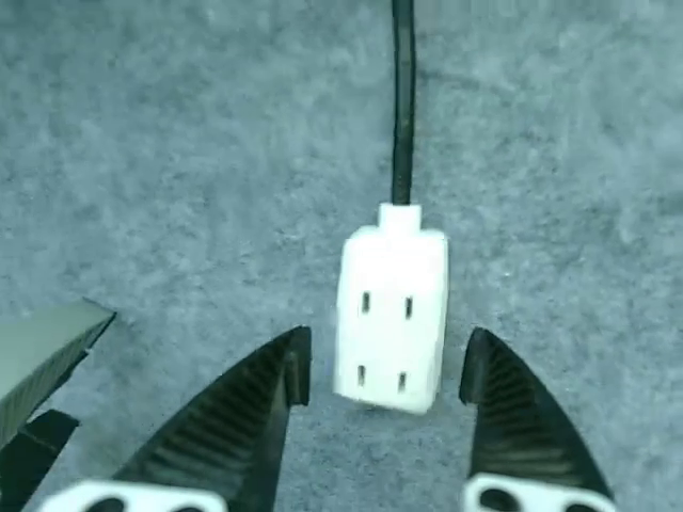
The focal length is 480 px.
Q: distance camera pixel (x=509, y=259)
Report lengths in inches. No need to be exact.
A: 5 in
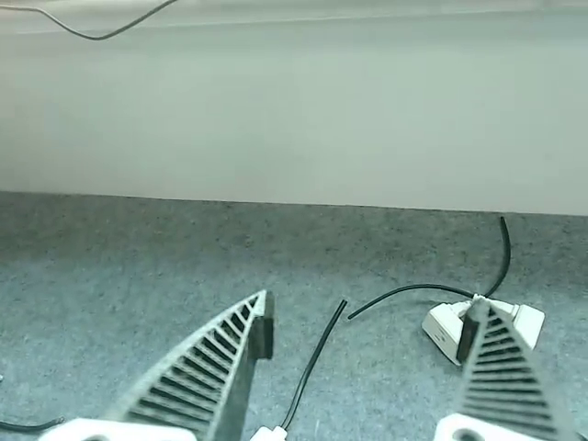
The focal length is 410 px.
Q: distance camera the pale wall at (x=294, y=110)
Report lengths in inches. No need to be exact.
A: 17 in
